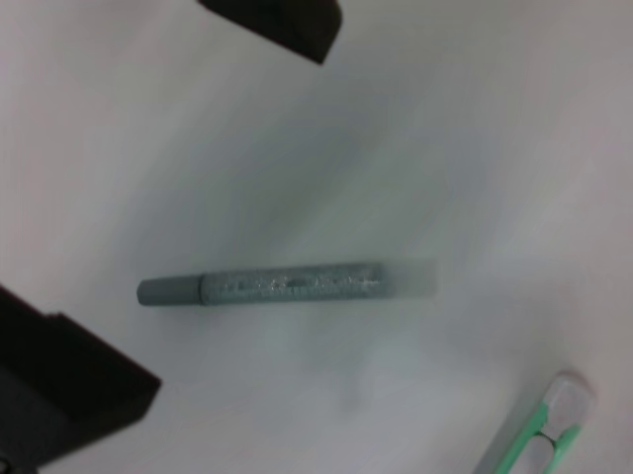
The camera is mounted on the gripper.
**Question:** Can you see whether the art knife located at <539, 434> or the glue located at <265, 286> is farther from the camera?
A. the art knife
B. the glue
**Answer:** B

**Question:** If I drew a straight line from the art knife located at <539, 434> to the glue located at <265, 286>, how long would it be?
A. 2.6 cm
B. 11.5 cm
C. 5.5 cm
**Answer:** B

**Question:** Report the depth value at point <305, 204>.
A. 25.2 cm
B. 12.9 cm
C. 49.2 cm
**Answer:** A

